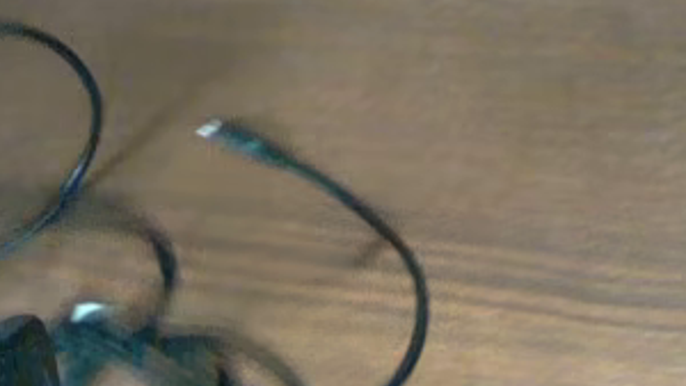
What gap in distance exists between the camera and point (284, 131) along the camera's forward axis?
1.319ft

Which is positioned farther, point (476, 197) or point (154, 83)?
point (154, 83)

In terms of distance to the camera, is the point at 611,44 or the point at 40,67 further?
the point at 40,67

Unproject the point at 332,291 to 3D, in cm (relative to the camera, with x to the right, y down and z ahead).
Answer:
(-0.4, 4.7, 37.5)

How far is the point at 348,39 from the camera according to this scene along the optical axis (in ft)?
1.34

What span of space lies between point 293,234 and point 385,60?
0.346ft

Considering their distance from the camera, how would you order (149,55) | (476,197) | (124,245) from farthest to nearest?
(149,55)
(124,245)
(476,197)

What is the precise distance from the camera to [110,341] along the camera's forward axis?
1.278 ft

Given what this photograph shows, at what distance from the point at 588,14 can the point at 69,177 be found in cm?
29.5

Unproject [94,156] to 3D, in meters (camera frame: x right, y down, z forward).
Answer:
(-0.133, -0.021, 0.419)

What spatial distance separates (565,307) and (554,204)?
0.164 feet

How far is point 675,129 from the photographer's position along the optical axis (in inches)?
14.27

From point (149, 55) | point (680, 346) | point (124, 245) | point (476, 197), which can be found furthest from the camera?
point (149, 55)

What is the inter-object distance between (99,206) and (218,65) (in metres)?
0.10

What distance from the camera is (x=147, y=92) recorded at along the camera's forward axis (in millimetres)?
424

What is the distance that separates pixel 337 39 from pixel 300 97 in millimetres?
39

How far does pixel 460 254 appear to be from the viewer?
367mm

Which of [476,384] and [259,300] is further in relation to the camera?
[259,300]

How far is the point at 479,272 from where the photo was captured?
36.3cm

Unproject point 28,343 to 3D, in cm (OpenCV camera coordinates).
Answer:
(-3.7, 1.8, 9.6)

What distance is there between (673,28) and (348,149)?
0.19m

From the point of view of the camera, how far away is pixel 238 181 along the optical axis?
399 mm

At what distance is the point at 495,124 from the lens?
381mm
